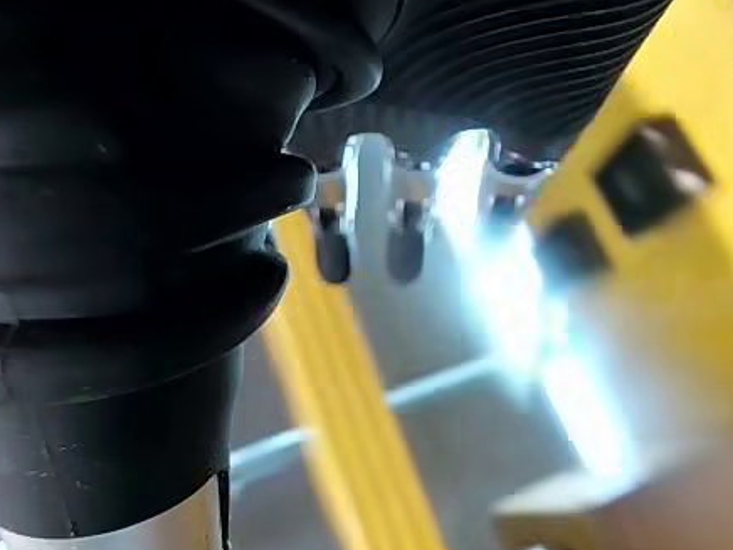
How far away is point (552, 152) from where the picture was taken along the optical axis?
0.105m

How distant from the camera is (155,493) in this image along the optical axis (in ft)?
0.224

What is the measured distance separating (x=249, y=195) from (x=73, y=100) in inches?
0.81

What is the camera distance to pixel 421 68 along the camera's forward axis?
0.078 m

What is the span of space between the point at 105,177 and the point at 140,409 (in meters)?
0.029

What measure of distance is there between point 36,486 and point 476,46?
83 mm

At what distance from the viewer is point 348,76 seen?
0.215 ft

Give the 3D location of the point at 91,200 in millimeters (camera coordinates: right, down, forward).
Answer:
(-27, -7, 49)

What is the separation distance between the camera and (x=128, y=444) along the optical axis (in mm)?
63

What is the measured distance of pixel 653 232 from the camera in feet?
2.000

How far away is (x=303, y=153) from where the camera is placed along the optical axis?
4.51 inches

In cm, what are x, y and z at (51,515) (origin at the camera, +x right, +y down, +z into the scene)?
(-4.3, 3.3, 6.5)

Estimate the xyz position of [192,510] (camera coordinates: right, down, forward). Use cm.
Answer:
(-2.7, 3.6, 7.4)

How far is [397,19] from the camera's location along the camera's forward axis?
0.066 metres

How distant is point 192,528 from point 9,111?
62 millimetres

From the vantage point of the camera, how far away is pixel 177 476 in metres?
0.070
